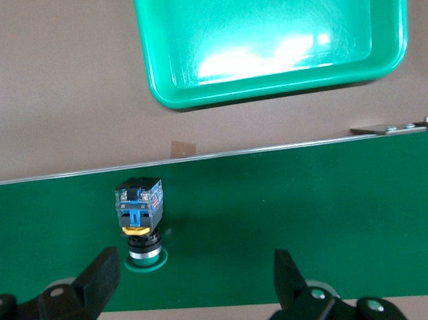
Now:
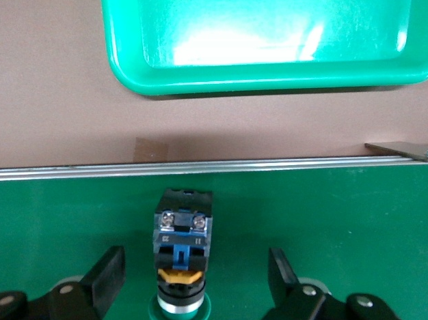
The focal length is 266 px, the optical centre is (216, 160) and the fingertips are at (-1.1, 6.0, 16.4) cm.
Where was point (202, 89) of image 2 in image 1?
[215, 100]
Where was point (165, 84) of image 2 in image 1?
[189, 100]
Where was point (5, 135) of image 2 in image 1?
[78, 148]
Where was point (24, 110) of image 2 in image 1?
[91, 129]
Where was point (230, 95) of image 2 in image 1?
[238, 102]
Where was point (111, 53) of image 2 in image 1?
[150, 82]
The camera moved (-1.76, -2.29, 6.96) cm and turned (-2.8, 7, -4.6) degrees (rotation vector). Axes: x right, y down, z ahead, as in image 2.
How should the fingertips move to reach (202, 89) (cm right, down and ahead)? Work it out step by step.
Same point in image 1: (215, 100)
Lens distortion: small
Corrected for the turn = (215, 100) rotated by (2.8, -7, 4.6) degrees = (188, 85)
Shift in x = 188 - 202 = -14 px
Pixels from centre = 188 - 216 = -28 px
Depth = (focal length · move right - pixels from centre · move ahead) / shift = (266 · (-1.76) - (-28) · 6.96) / (-14) = (-468.16 - (-194.88)) / (-14) = -273.28 / (-14) = 19.5 cm
Right of the camera = (x - centre x) · depth / focal length = (202 - 216) · 19.5 / 266 = -1.0 cm
Down from the camera = (y - centre y) · depth / focal length = (89 - 160) · 19.5 / 266 = -5.2 cm
From the fingertips = (right, down, depth) - fingertips = (-1.0, -5.2, 19.5) - (-1.1, 6.0, 16.4) = (0.1, -11.2, 3.1) cm
Is that point where the fingertips would close? no
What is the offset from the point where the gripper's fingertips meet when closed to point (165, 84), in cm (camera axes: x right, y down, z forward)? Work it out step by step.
Same point in image 1: (189, 100)
Lens distortion: small
Corrected for the turn = (189, 100) rotated by (2.8, -7, 4.6) degrees = (161, 81)
Shift in x = 161 - 165 = -4 px, too small to triangulate
Estimated depth ≈ 19.6 cm
Right of the camera = (x - centre x) · depth / focal length = (165 - 216) · 19.6 / 266 = -3.8 cm
Down from the camera = (y - centre y) · depth / focal length = (84 - 160) · 19.6 / 266 = -5.6 cm
From the fingertips = (right, down, depth) - fingertips = (-3.8, -5.6, 19.6) - (-1.1, 6.0, 16.4) = (-2.7, -11.6, 3.2) cm
Is that point where the fingertips would close? no
